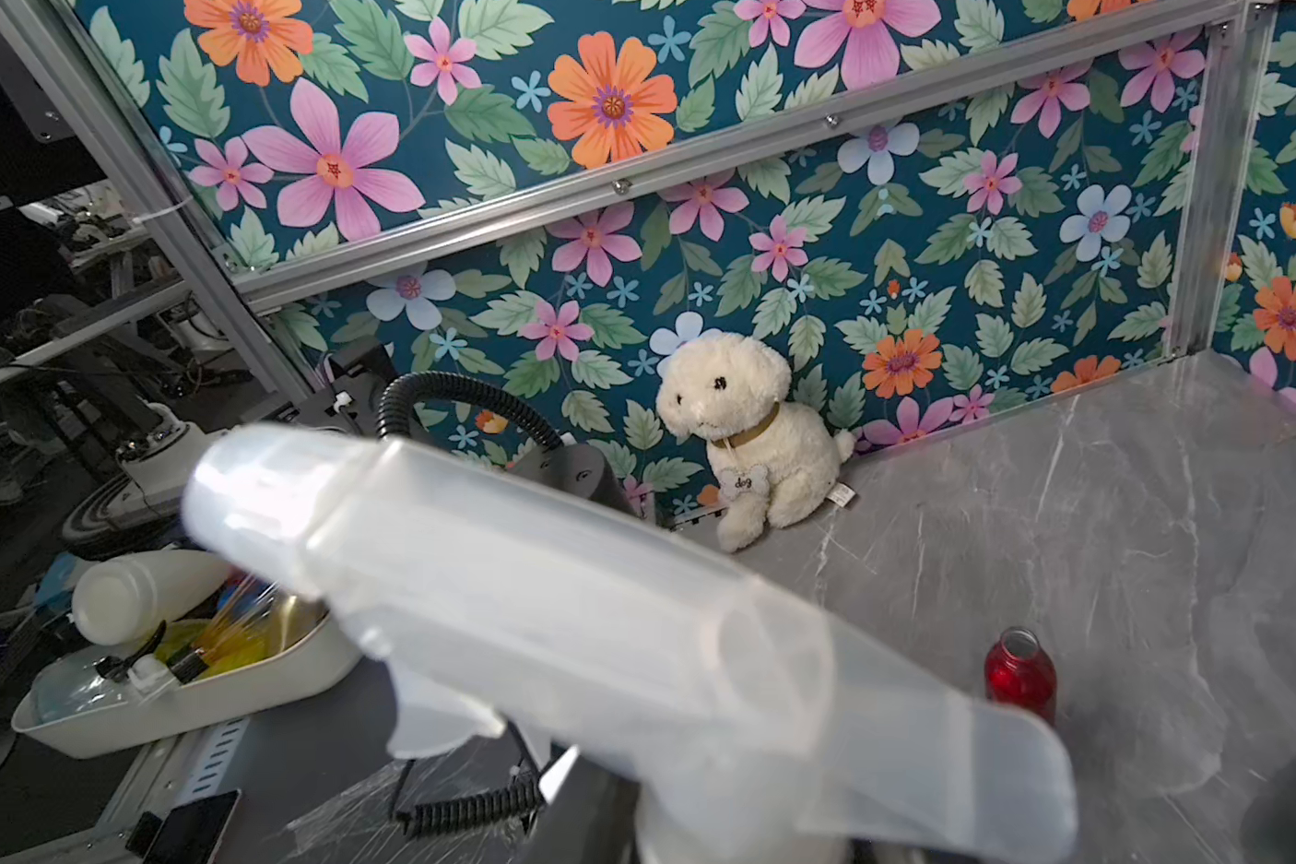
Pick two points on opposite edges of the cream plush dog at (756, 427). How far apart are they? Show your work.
Real span ≈ 22.0 cm
Edges: (713, 333), (799, 520)
Span in the image = √((799 - 713)² + (520 - 333)²) = 206 px
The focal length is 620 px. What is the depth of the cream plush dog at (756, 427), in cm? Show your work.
Distance from the camera = focal length · real span / span in the image = 620 · 22.0 / 206 = 66.2 cm
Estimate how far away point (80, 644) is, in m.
0.70
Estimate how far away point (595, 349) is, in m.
0.70
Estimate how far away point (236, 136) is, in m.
0.54
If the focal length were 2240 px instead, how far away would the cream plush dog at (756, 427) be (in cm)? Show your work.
Distance from the camera = focal length · real span / span in the image = 2240 · 22.0 / 206 = 239.2 cm
